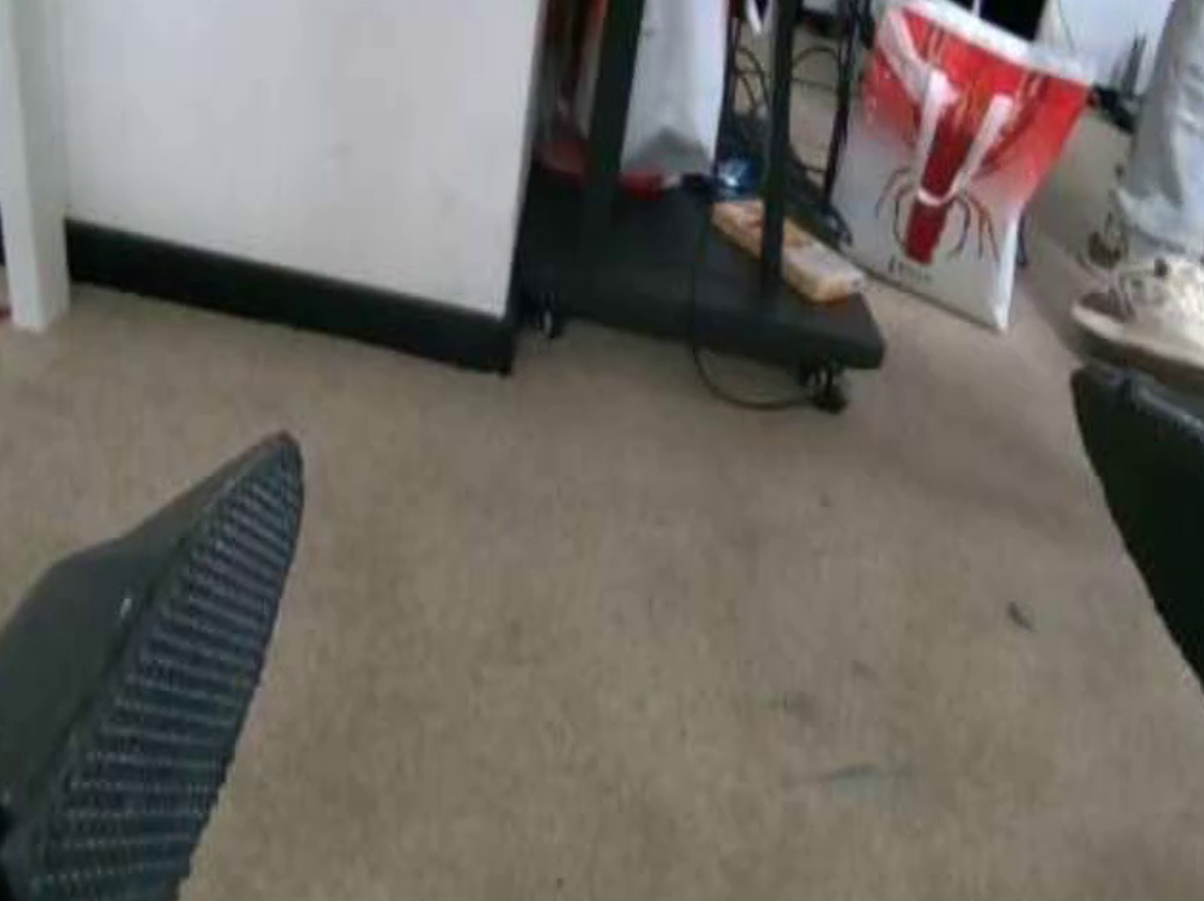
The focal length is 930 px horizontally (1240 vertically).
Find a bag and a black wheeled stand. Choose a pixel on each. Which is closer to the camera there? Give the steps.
Bag: at (963, 121), depth ≈ 125.1 cm
Black wheeled stand: at (613, 259), depth ≈ 101.7 cm
Depths: 101.7 < 125.1
Closer to the camera: black wheeled stand
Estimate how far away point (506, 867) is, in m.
0.541
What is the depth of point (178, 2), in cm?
81.5
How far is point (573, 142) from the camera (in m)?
1.155
